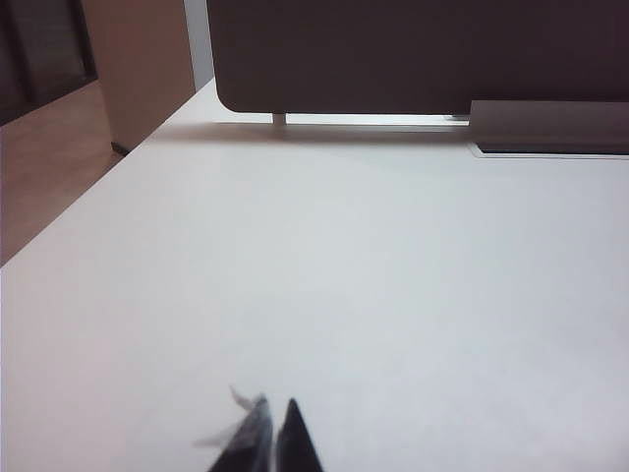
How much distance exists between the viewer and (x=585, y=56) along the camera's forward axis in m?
0.66

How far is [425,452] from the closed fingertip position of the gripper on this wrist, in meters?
0.18

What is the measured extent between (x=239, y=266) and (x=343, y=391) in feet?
0.52

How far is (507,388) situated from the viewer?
28.0cm

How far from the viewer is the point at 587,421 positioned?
260 mm

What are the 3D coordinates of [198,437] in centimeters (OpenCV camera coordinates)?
(-6.9, 11.0, 24.8)

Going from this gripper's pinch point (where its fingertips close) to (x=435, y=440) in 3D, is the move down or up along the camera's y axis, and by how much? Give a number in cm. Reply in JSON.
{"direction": "down", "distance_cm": 7.5}

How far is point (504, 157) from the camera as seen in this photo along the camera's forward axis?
0.63m

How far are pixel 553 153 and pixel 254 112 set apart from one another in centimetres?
45.5

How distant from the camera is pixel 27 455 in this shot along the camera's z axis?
23.6 cm

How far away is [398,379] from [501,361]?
0.07m

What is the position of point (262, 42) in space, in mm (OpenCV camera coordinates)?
(-87, -282, 651)

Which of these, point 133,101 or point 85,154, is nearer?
point 133,101

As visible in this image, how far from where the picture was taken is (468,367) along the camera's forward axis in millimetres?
295

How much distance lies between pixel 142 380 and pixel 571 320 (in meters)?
0.31

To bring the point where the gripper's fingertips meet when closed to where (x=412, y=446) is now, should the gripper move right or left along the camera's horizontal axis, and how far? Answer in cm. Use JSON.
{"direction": "right", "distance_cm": 5.8}

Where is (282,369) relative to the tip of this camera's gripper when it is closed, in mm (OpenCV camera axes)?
(-17, 48, 196)

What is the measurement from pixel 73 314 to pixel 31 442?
0.360 feet

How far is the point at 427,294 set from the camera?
1.187 ft

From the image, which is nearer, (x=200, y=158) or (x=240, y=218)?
(x=240, y=218)

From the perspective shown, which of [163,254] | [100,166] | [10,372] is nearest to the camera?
[10,372]

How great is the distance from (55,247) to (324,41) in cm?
45.1

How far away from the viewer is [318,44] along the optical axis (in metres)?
0.65

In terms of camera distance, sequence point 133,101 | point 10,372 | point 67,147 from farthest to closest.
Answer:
point 67,147 → point 133,101 → point 10,372

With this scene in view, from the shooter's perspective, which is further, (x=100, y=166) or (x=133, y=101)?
(x=100, y=166)

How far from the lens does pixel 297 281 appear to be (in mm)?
374

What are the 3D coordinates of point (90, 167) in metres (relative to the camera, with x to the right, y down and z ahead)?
(-1.187, -0.356, 2.296)
